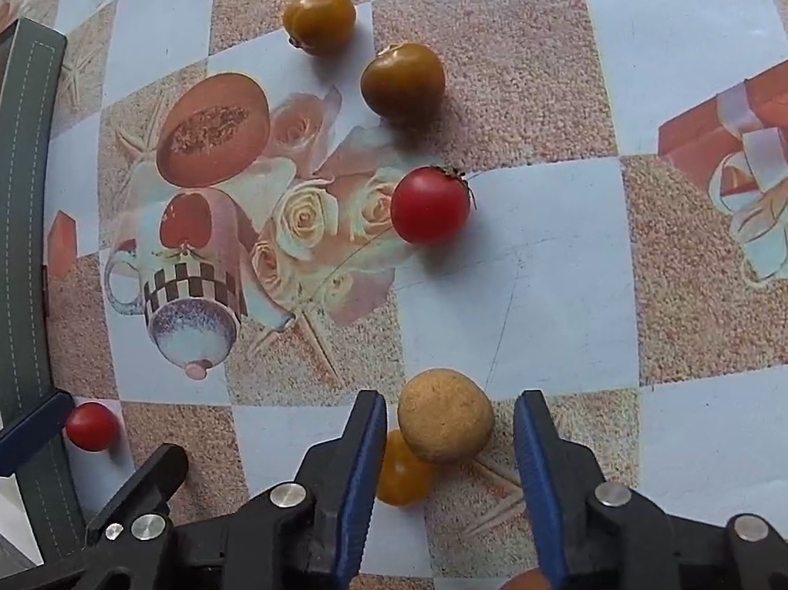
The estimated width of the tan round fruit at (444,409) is 0.024 m.
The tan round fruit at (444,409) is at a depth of 0.113 m.
